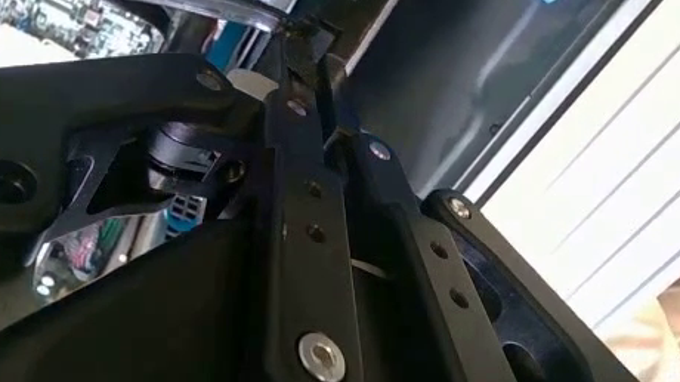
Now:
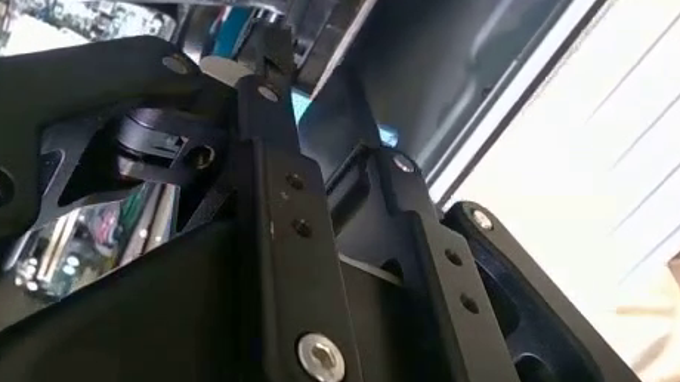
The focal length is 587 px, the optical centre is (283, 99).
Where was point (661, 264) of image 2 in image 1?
[652, 296]
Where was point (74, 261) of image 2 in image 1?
[49, 281]
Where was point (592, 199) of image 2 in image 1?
[585, 229]
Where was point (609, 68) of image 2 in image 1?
[608, 97]
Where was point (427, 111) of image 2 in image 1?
[429, 143]
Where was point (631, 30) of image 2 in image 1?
[631, 59]
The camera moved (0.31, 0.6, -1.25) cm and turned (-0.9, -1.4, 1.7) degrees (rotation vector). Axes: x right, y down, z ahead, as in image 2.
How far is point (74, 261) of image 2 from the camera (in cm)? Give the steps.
Match in image 1: (49, 281)
Lens distortion: small
With the camera's turn undone = (49, 281) rotated by (0.9, 1.4, -1.7) degrees = (72, 276)
Shift in y = 276 - 261 = 15 px
Pixels from centre = 276 - 99 = 177 px
Depth = (focal length * move down - pixels from centre * move ahead) / shift = (587 * 0.6 - 177 * (-1.25)) / 15 = (352.2 - (-221.25)) / 15 = 573.45 / 15 = 38.2 cm
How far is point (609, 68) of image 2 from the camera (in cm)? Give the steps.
Match in image 1: (608, 97)
Lens distortion: small
With the camera's turn undone = (608, 97) rotated by (0.9, 1.4, -1.7) degrees = (627, 78)
Shift in x = 627 - 609 = 18 px
Pixels from centre = 627 - 283 = 344 px
Depth = (focal length * move right - pixels from centre * move ahead) / shift = (587 * 0.31 - 344 * (-1.25)) / 18 = (181.97 - (-430)) / 18 = 611.97 / 18 = 34.0 cm
